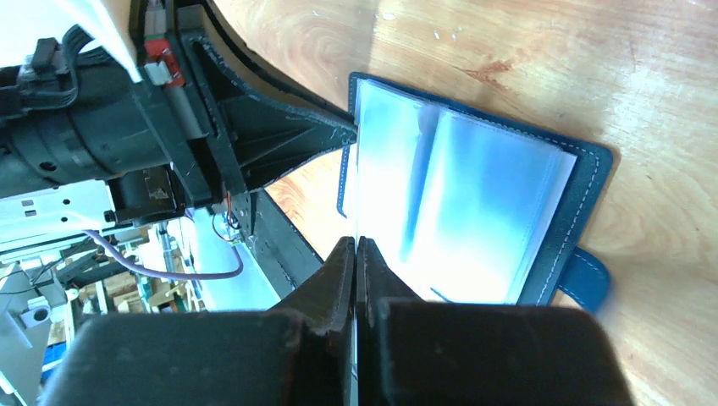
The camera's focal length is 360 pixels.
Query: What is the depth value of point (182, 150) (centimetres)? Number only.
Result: 16.5
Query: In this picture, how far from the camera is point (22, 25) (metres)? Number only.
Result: 0.525
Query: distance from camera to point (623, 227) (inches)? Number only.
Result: 5.1
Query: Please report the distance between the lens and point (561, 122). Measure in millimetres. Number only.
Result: 140
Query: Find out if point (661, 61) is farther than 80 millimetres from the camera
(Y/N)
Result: Y
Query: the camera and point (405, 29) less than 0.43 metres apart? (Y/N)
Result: Y
